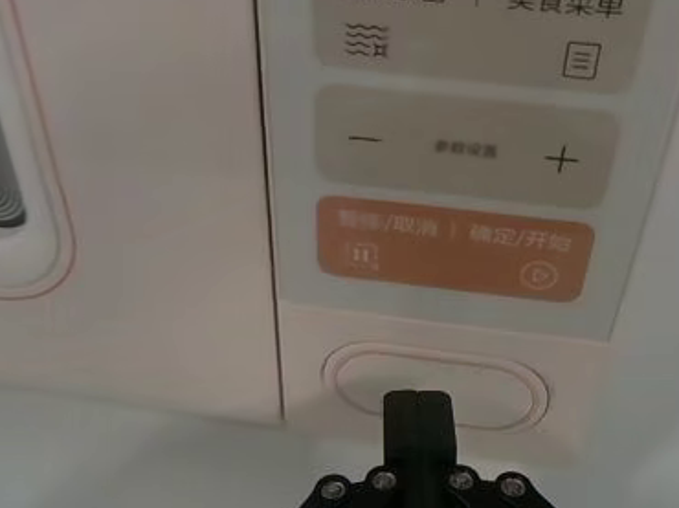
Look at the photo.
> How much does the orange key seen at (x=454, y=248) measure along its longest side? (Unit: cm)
5.9
